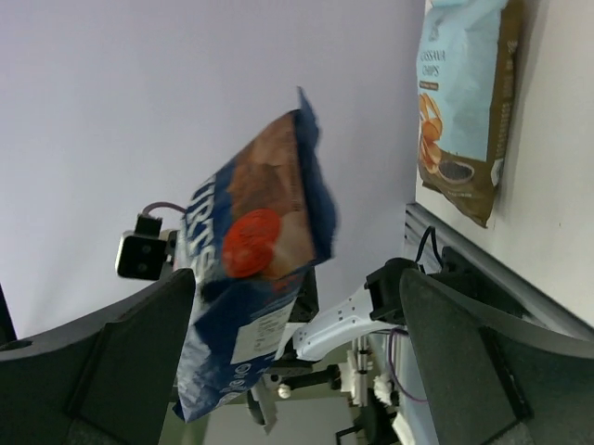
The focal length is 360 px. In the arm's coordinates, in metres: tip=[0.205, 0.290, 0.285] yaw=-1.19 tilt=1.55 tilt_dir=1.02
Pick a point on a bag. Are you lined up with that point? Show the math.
Bag: pixel (260, 278)
Spot straight below the gripper: (296, 273)
Offset right in the picture ≈ 0.005 m (measured in the arm's xy plane; from this camera angle, the point appears left of the landing spot)
Offset up in the picture ≈ -0.001 m
Picture right, in the arm's axes = (cos(yaw), sin(yaw)) = (cos(-1.19), sin(-1.19)) = (0.372, -0.928)
Picture up, in the arm's axes = (-sin(yaw), cos(yaw)) = (0.928, 0.372)
Move = offset right * picture right + offset up * picture up = 0.005 * (0.372, -0.928) + (-0.001) * (0.928, 0.372) = (0.001, -0.005) m
New position = tip + move = (0.205, 0.290) + (0.001, -0.005) = (0.206, 0.285) m
Length of the move = sqrt(0.001^2 + (-0.005)^2) = 0.005 m
Lined up (within 0.02 m)? 0.005 < 0.02, so yes
